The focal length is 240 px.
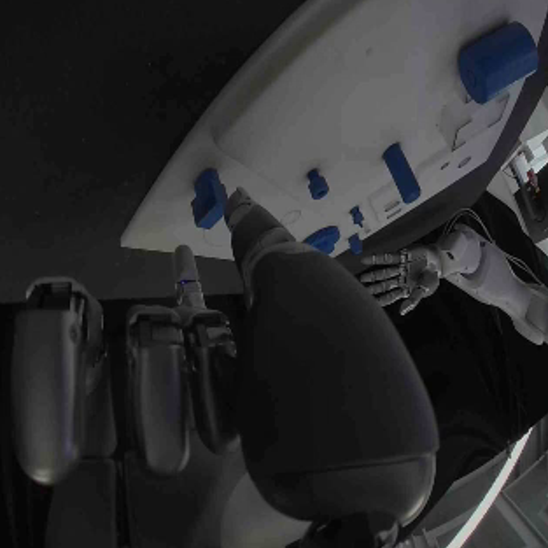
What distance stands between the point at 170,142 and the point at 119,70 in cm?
4.7

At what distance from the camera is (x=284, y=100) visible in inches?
3.96

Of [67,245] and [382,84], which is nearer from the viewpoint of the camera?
[382,84]

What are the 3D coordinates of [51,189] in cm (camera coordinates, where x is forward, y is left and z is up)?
(9.5, 13.0, 4.2)

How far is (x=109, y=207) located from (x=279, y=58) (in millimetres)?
129

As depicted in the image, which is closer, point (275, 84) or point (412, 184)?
point (275, 84)

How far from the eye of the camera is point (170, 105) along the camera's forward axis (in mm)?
99

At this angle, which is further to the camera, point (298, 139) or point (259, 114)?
point (298, 139)

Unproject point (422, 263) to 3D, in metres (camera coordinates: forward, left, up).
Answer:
(0.461, -0.327, 0.020)

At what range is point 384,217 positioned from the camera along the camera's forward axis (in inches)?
13.28

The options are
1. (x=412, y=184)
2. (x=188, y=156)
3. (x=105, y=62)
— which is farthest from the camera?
(x=412, y=184)

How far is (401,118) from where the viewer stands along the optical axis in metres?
0.141

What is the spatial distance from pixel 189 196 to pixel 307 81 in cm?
9.9

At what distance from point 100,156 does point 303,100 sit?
0.111m

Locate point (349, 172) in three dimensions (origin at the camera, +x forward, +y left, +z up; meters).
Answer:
(0.180, -0.062, 0.066)

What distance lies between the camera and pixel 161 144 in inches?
4.53

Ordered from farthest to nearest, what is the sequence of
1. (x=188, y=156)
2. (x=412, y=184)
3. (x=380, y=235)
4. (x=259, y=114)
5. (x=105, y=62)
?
(x=380, y=235) → (x=412, y=184) → (x=188, y=156) → (x=259, y=114) → (x=105, y=62)

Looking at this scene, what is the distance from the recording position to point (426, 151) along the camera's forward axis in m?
0.221

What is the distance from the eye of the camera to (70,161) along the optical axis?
0.091m

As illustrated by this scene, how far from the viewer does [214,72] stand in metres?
0.095

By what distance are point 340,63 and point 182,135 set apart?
8.8 centimetres

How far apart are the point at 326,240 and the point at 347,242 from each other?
0.393ft

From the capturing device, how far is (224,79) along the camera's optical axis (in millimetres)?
101
